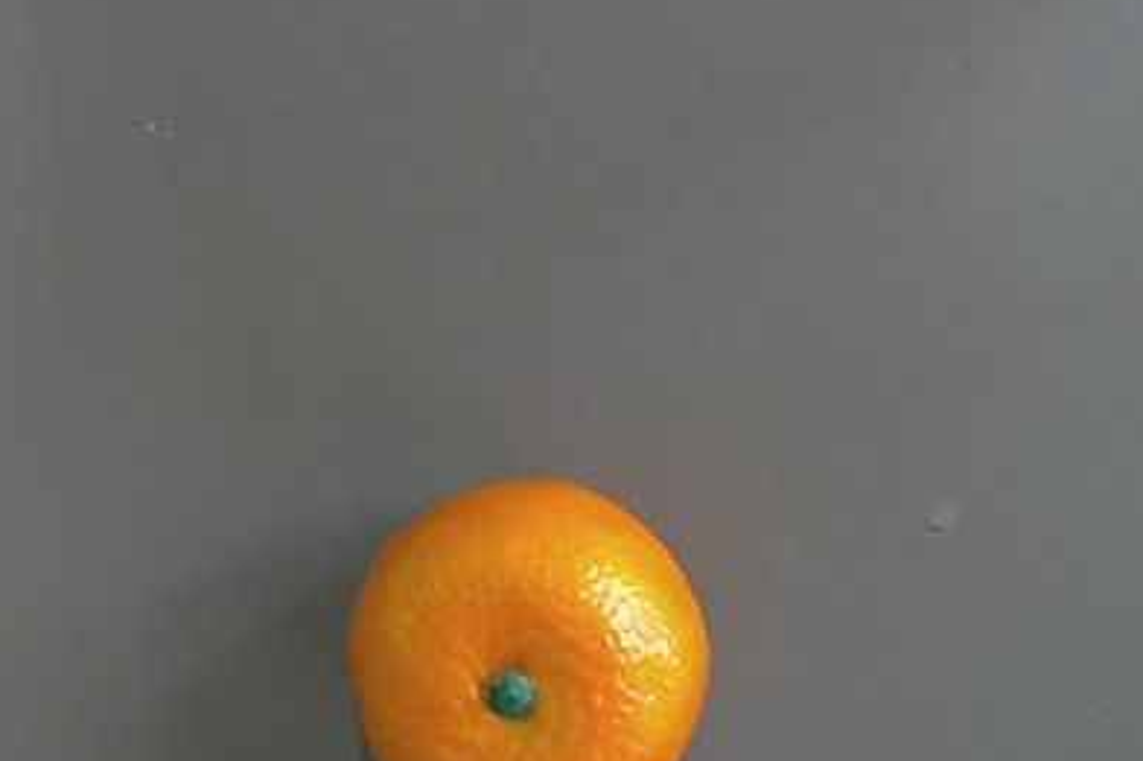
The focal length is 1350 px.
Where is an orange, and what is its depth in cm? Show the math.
Pixel: (526, 663)
Edge pixels: (356, 703), (706, 625)
Size in pixels = √((706 − 356)² + (703 − 625)²) = 359 px
True size ≈ 7.1 cm
Depth = focal length × true size / size in pixels = 1350 × 7.1 / 359 = 26.7 cm
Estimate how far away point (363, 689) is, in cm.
26.4
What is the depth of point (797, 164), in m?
0.306
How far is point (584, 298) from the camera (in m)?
0.309
